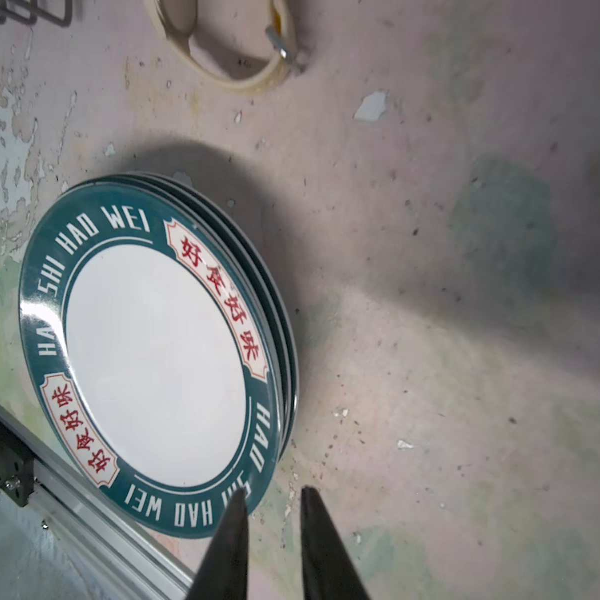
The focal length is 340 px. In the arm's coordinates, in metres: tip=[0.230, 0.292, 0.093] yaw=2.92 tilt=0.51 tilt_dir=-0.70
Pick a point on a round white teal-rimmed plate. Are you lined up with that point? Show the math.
Round white teal-rimmed plate: pixel (150, 353)
Going straight down, the gripper lands at: (341, 385)
Gap right in the image ~ -0.110 m
Gap up in the image ~ 0.002 m
Image right, in the arm's axes = (cos(yaw), sin(yaw)) = (cos(2.92), sin(2.92)) = (-0.976, 0.220)
Image up, in the arm's axes = (-sin(yaw), cos(yaw)) = (-0.220, -0.976)
Move = gap right * image right + gap up * image up = -0.110 * (-0.976, 0.220) + 0.002 * (-0.220, -0.976) = (0.107, -0.026) m
Goal = tip + move = (0.230, 0.292) + (0.107, -0.026) = (0.337, 0.266) m
Distance to move = sqrt(0.107**2 + (-0.026)**2) = 0.110 m
Lined up (within 0.02 m)? 0.110 >= 0.02, so no
